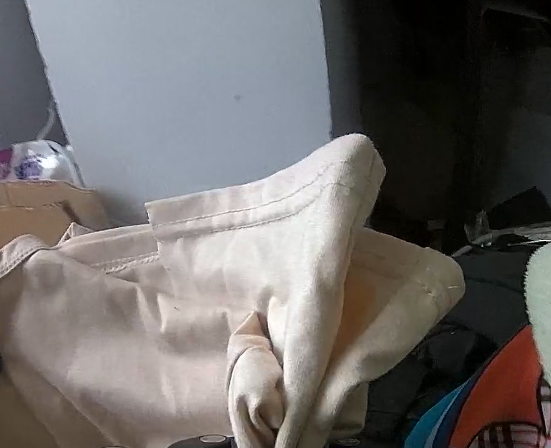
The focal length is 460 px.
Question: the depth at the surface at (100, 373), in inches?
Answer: ~6.3 inches

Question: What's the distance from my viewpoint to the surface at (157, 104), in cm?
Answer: ~35.8 centimetres

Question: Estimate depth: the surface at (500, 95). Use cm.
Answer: ~44.2 centimetres

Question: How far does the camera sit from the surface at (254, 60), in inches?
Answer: ~12.8 inches

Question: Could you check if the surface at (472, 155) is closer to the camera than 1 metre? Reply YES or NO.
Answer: YES

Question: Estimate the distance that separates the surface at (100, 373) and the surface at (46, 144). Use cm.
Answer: ~40.4 centimetres

